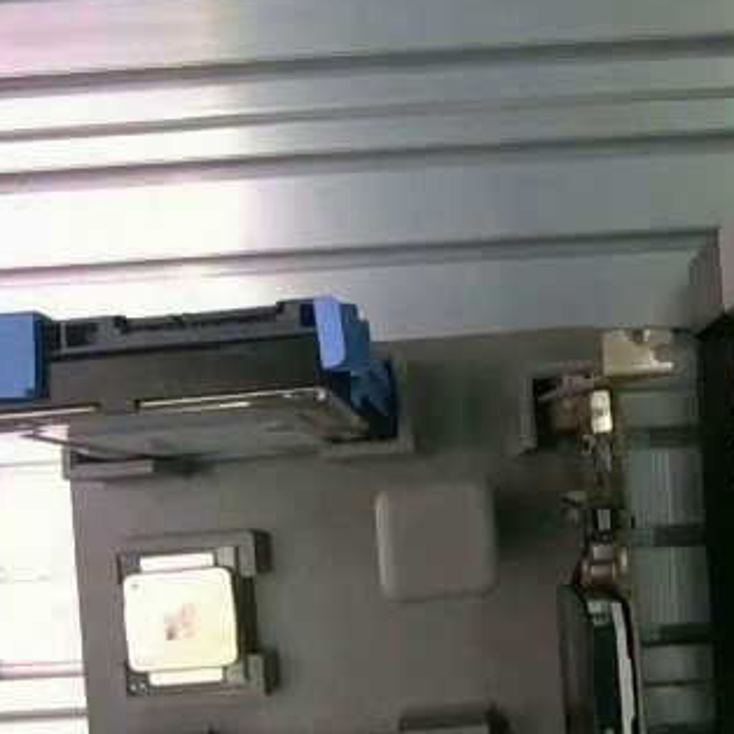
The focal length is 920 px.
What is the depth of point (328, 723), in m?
0.363
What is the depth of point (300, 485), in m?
0.365
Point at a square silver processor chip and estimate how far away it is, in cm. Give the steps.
Position in the image: (178, 599)
Endpoints: (175, 557), (187, 685)
Apparent size = √((187 - 175)² + (685 - 557)²) = 129 px
True size ≈ 4.9 cm
Distance from the camera = focal length · true size / apparent size = 920 · 4.9 / 129 = 34.9 cm
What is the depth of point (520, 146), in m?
0.377
